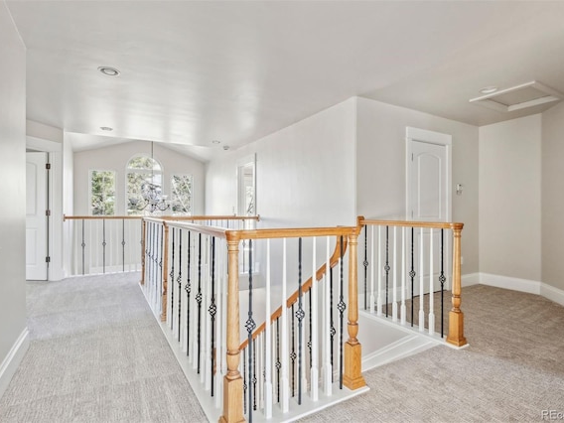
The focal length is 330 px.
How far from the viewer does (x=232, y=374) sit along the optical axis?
5.34ft

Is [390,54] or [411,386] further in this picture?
[390,54]

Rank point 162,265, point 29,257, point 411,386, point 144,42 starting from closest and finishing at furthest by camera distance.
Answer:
point 411,386
point 144,42
point 162,265
point 29,257

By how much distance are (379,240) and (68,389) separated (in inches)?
120

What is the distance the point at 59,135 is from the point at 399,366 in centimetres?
550

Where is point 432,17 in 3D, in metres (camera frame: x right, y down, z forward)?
(0.97, -1.26, 2.10)

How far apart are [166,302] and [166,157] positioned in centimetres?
644

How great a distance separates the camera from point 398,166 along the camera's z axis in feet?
13.0

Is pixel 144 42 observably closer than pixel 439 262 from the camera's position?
Yes

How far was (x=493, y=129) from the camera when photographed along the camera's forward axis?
4.63 meters

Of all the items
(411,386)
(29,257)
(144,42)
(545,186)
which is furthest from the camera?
(29,257)

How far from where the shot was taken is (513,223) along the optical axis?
4.42 meters

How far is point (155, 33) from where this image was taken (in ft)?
7.59

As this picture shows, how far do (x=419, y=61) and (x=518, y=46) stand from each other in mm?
711

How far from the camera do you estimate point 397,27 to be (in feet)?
7.28

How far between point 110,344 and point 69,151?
520cm

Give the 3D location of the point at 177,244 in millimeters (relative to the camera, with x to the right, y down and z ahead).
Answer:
(-1242, 395, 3903)

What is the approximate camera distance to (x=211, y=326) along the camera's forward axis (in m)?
2.04

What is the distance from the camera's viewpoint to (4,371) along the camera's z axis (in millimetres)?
2007

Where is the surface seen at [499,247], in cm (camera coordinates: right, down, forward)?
(310, 51, 458)

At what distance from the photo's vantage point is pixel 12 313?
2.25 metres

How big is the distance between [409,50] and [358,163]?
133cm

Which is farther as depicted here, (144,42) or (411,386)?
(144,42)
